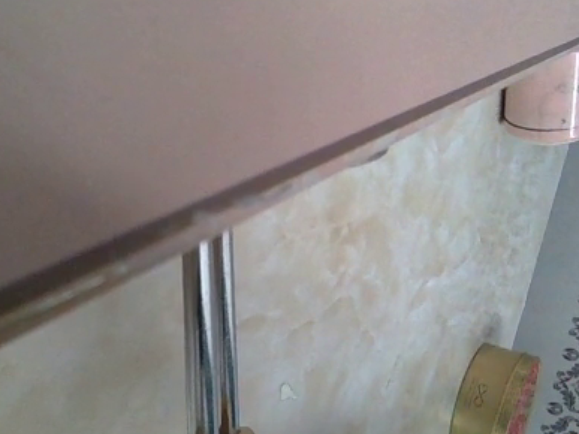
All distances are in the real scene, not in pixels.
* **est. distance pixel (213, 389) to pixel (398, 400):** 302 millimeters
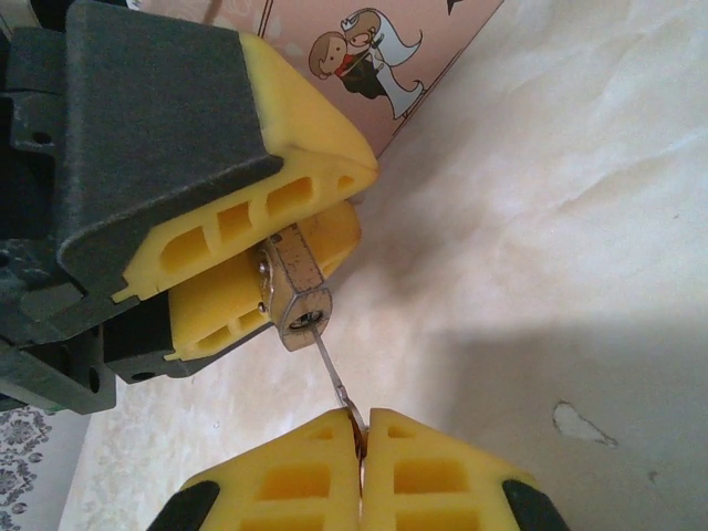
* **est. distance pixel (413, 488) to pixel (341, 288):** 92 millimeters
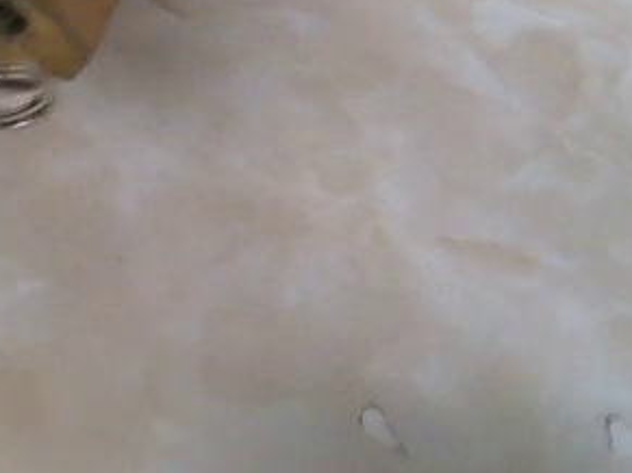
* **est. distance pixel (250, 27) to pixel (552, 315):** 96 millimeters
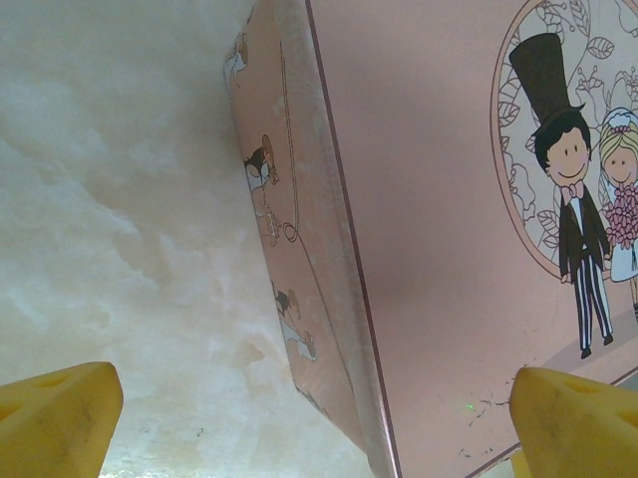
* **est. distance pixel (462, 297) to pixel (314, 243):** 49 millimeters
